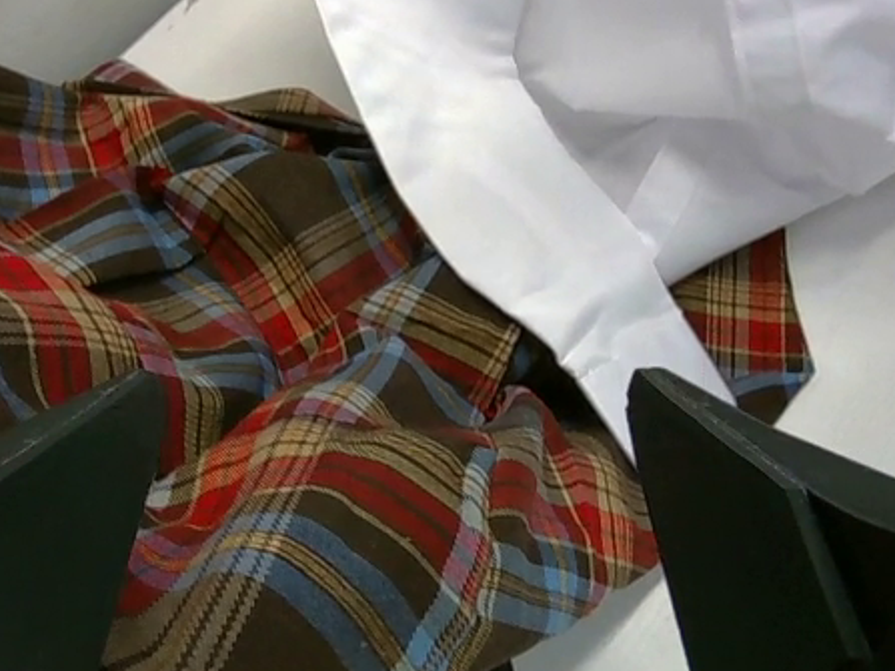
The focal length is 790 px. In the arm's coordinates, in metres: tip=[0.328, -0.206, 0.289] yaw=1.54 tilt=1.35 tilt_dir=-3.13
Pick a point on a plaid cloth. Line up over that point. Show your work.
Plaid cloth: at (373, 513)
Going straight down, the gripper lands at: (449, 487)
Offset right in the picture ≈ -0.018 m
Offset up in the picture ≈ -0.012 m
Picture right, in the arm's axes = (cos(yaw), sin(yaw)) = (cos(1.54), sin(1.54)) = (0.031, 1.000)
Picture up, in the arm's axes = (-sin(yaw), cos(yaw)) = (-1.000, 0.031)
Move = offset right · picture right + offset up · picture up = -0.018 · (0.031, 1.000) + (-0.012) · (-1.000, 0.031) = (0.011, -0.018) m
Target = tip + move = (0.328, -0.206) + (0.011, -0.018) = (0.339, -0.224) m
Length of the move = √(0.011² + (-0.018)²) = 0.021 m
Lined up to begin with (within 0.02 m)? 0.021 ≥ 0.02, so no
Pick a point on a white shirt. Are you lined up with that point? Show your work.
White shirt: at (631, 37)
Going straight down, the gripper lands at: (449, 487)
Offset right in the picture ≈ 0.086 m
Offset up in the picture ≈ 0.244 m
Picture right, in the arm's axes = (cos(yaw), sin(yaw)) = (cos(1.54), sin(1.54)) = (0.031, 1.000)
Picture up, in the arm's axes = (-sin(yaw), cos(yaw)) = (-1.000, 0.031)
Move = offset right · picture right + offset up · picture up = 0.086 · (0.031, 1.000) + 0.244 · (-1.000, 0.031) = (-0.241, 0.094) m
Target = tip + move = (0.328, -0.206) + (-0.241, 0.094) = (0.087, -0.112) m
Length of the move = √((-0.241)² + 0.094²) = 0.259 m
Lined up (within 0.02 m)? 0.259 ≥ 0.02, so no
